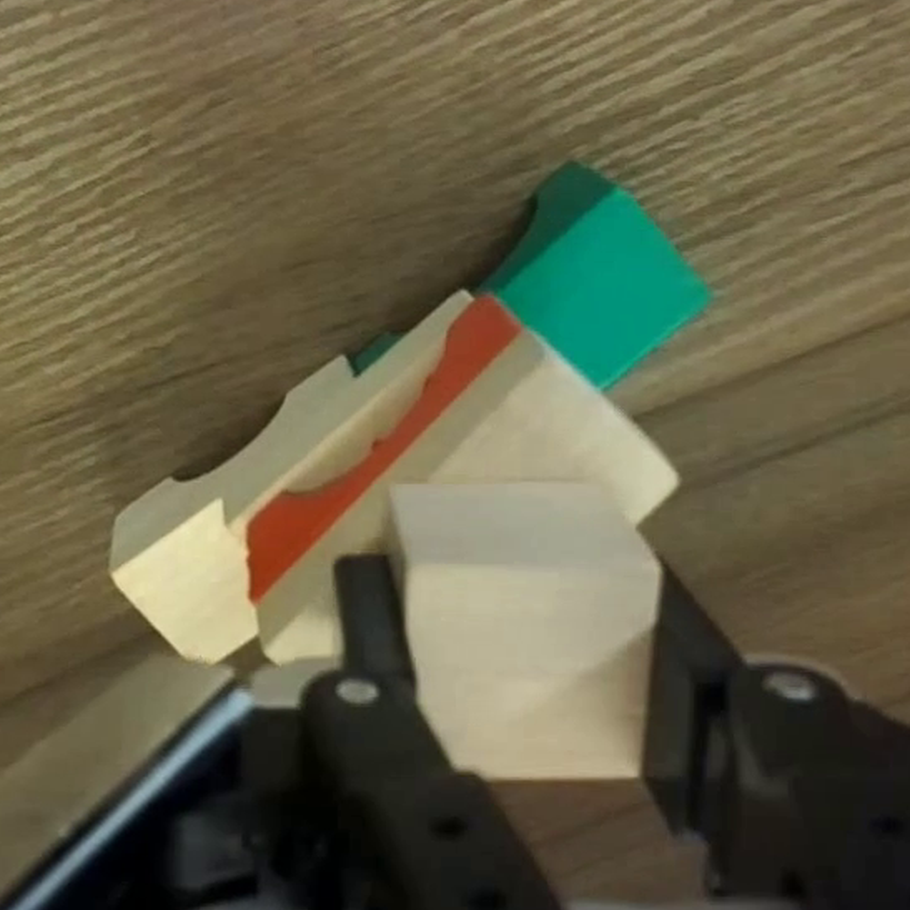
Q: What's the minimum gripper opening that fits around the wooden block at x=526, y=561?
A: My estimate is 3.0 centimeters.
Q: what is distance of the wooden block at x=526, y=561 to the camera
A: I'd say 14.9 centimeters.
